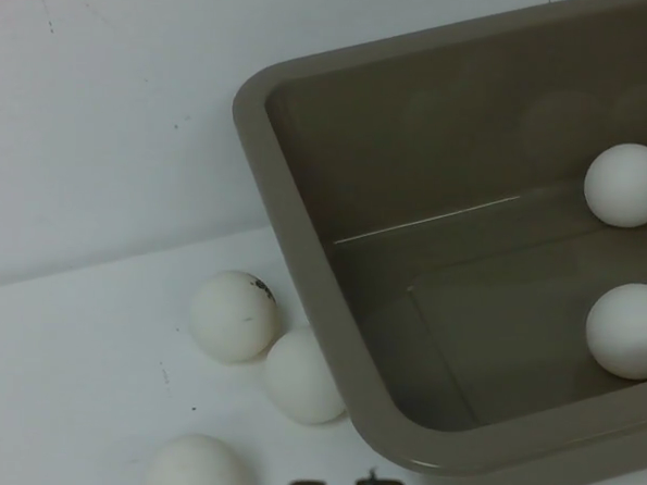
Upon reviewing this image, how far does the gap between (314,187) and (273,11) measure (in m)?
0.08

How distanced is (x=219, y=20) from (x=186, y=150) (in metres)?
0.07

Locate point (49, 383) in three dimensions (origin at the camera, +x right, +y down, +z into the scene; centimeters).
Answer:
(-12.2, 6.3, 43.4)

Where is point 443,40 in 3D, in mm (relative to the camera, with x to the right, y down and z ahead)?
(52, -88, 435)

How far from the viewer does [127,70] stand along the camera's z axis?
0.43 metres

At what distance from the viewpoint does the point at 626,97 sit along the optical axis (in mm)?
476

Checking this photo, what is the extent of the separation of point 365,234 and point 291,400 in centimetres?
11.8

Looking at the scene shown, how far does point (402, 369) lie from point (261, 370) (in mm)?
64

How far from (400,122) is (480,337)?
10.5 cm

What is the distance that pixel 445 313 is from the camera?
45.6 centimetres

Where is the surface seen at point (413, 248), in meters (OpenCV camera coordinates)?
(0.045, 0.003, 0.487)

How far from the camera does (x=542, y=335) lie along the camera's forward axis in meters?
0.45

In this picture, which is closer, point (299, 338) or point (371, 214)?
point (299, 338)

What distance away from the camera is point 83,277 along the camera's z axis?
0.48 meters

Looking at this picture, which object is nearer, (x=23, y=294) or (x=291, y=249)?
(x=291, y=249)

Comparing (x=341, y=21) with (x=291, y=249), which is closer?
(x=291, y=249)

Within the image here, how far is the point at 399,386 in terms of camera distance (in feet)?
1.39

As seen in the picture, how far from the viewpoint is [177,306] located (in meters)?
0.47

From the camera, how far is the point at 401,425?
30.4cm

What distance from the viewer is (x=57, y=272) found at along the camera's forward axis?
495 millimetres

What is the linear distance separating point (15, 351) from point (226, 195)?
0.416ft
